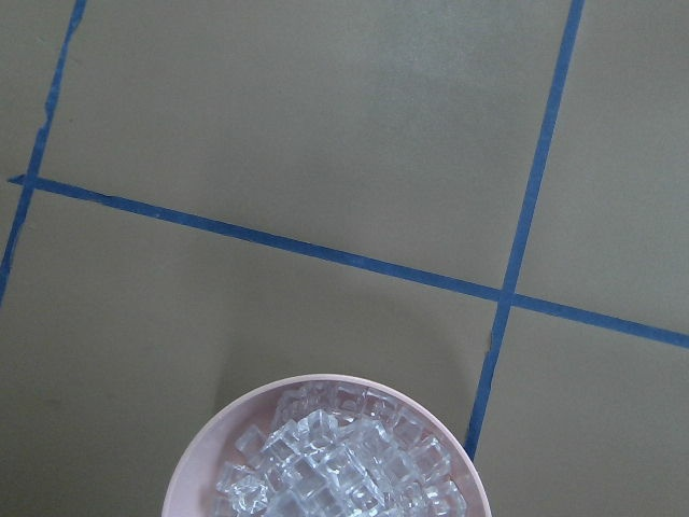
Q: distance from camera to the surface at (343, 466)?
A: approximately 336mm
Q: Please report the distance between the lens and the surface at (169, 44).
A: approximately 416mm
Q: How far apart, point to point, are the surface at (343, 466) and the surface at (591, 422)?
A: approximately 200mm
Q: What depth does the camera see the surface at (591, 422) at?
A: approximately 387mm
